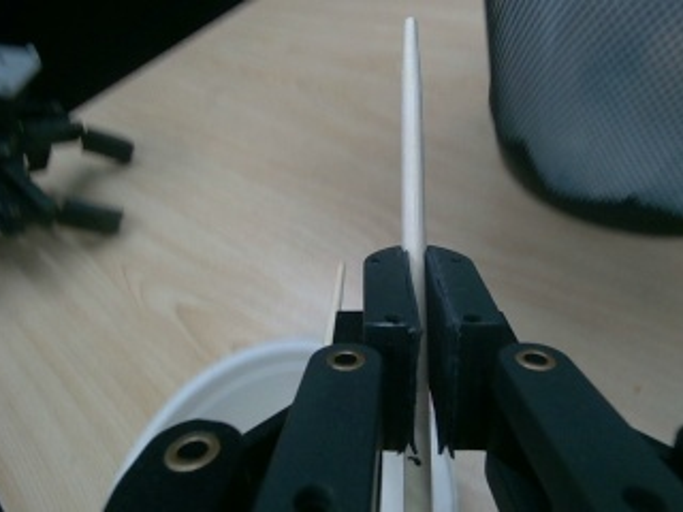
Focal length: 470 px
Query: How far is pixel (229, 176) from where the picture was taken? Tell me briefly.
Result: Close to 38.9 cm.
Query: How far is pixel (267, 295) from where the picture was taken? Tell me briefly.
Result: Close to 29.2 cm.
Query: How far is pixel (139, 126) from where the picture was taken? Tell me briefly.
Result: Close to 49.0 cm.
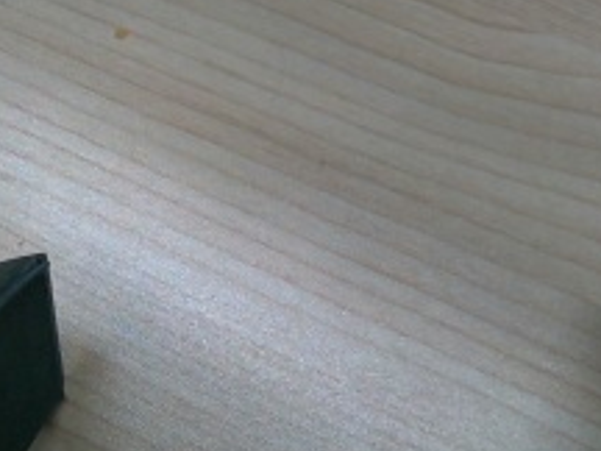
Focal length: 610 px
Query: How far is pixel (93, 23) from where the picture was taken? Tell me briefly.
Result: Close to 13.2 cm.
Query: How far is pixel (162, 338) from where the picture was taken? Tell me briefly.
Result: Close to 10.0 cm.
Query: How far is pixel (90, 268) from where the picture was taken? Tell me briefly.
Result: Close to 10.5 cm.
